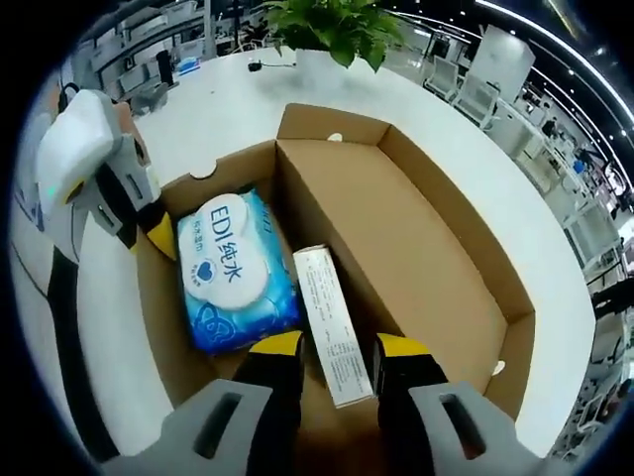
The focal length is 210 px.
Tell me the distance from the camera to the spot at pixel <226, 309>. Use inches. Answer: 5.3
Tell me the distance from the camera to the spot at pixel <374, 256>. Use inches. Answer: 5.4
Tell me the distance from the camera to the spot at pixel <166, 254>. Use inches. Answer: 6.2
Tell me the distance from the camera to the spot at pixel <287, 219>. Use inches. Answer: 8.8
